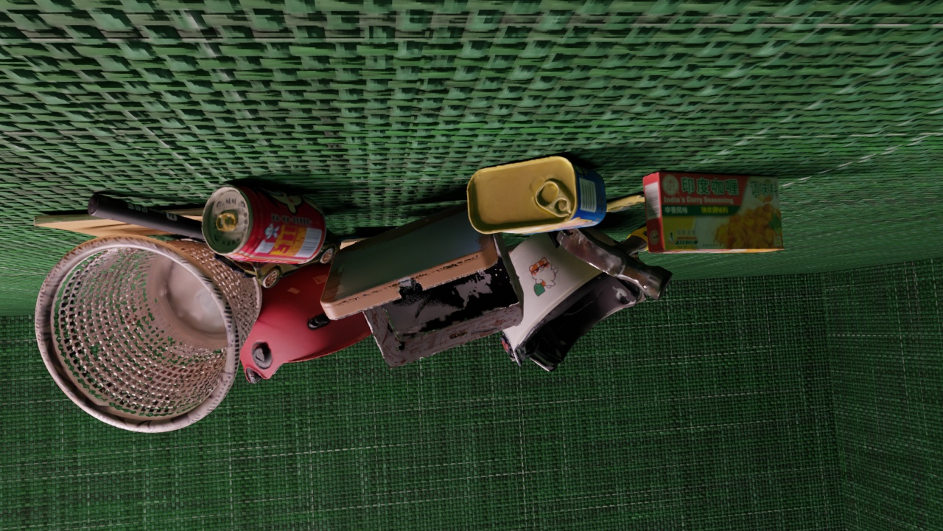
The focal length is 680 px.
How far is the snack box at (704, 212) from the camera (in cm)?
67.8
